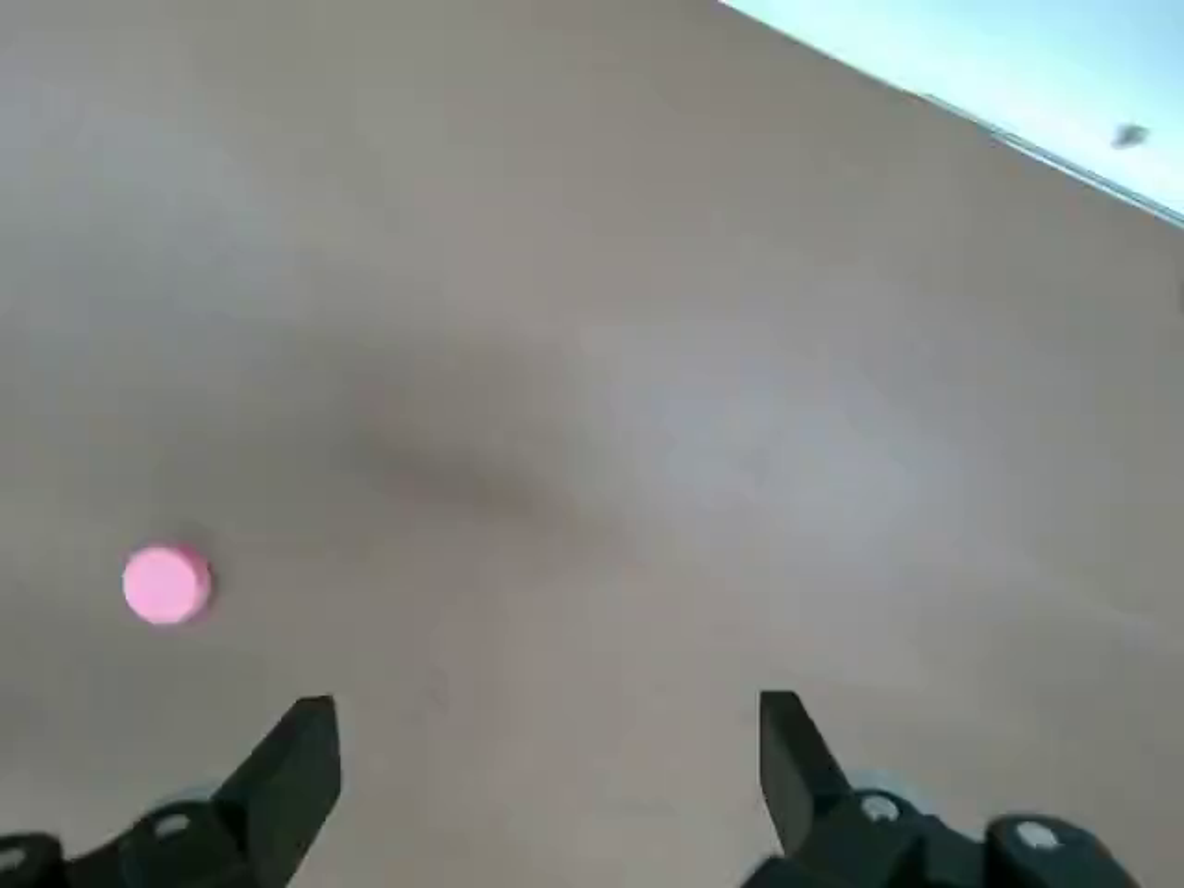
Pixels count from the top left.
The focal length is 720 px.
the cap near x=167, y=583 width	4.4 centimetres.
